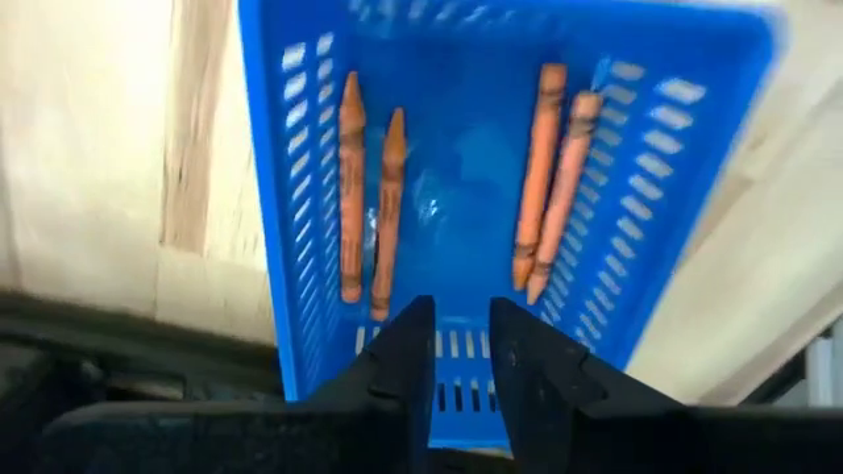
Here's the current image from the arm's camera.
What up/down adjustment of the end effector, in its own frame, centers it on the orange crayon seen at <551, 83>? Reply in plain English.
It's 5.6 centimeters up.

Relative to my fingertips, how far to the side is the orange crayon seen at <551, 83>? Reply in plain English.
Close to 3.2 centimeters right.

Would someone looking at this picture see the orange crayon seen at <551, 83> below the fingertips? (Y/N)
N.

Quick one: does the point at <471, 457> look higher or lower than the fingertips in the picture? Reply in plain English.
The point at <471, 457> is lower in the picture.

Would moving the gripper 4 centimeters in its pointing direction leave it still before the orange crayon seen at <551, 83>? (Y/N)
Y.

